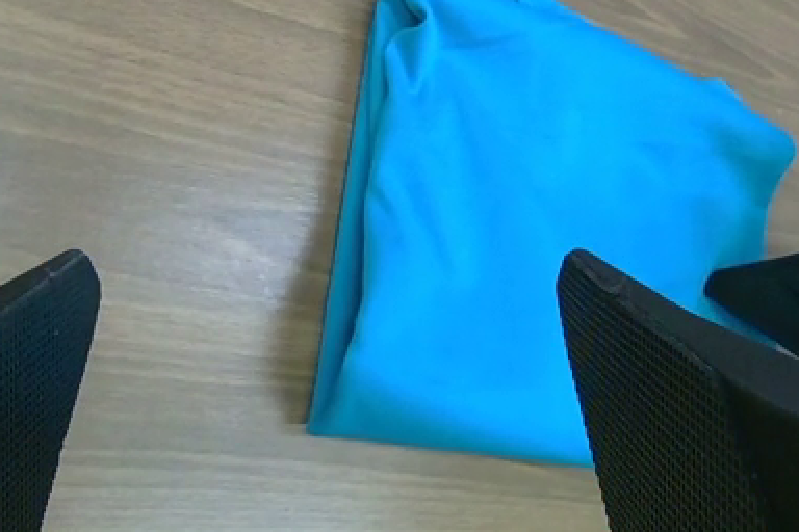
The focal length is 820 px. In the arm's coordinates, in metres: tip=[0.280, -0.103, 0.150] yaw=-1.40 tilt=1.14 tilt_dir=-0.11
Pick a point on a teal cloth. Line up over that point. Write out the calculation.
Teal cloth: pixel (521, 138)
Spot straight below the gripper: (125, 297)
Offset right in the image: about 0.159 m
Offset up in the image: about 0.068 m
Image right, in the arm's axes = (cos(yaw), sin(yaw)) = (cos(-1.40), sin(-1.40)) = (0.170, -0.985)
Image up, in the arm's axes = (-sin(yaw), cos(yaw)) = (0.985, 0.170)
Move = offset right * image right + offset up * image up = 0.159 * (0.170, -0.985) + 0.068 * (0.985, 0.170) = (0.094, -0.145) m
Target = tip + move = (0.280, -0.103) + (0.094, -0.145) = (0.374, -0.248) m
Distance to move = sqrt(0.094^2 + (-0.145)^2) = 0.173 m
Lined up before moving (within 0.02 m)? 0.173 >= 0.02, so no
